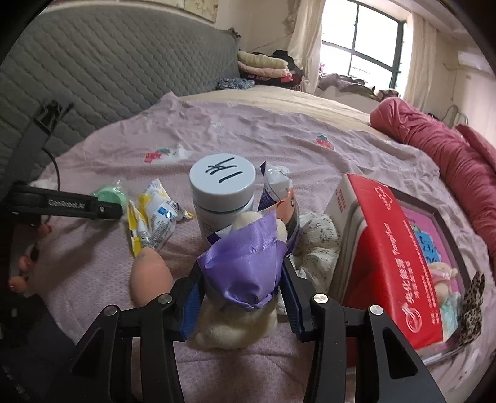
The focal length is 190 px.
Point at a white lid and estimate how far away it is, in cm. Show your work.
Pixel: (221, 179)
Edge pixels: (191, 187), (254, 177)
Span in the image = √((254 - 191)² + (187 - 177)²) = 64 px
Physical span ≈ 4.5 cm
Depth = focal length × physical span / span in the image = 190 × 4.5 / 64 = 13.4 cm
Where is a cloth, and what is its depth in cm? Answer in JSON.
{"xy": [272, 73], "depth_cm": 147.6}
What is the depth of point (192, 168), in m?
0.138
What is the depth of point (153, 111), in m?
0.556
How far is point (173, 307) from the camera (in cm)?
7.3
